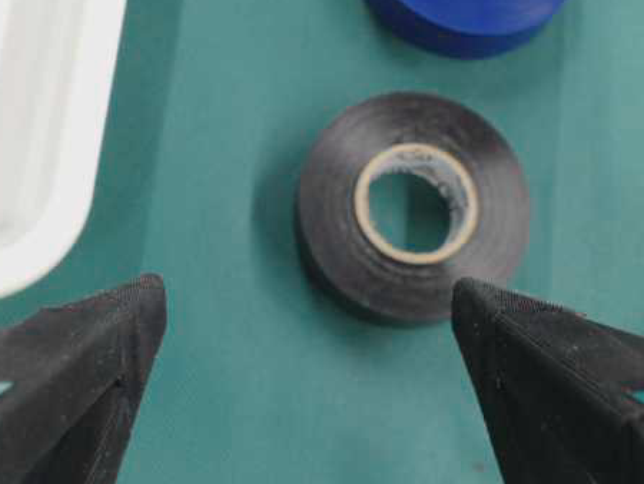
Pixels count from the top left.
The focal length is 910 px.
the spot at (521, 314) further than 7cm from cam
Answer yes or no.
Yes
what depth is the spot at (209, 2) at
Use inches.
Looks like 11.6in.
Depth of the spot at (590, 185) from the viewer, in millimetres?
Estimated at 303mm.
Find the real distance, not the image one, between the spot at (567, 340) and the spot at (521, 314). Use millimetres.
Roughly 15mm.
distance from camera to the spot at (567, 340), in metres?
I'd estimate 0.122m.
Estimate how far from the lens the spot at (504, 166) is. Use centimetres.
27.9cm from the camera.
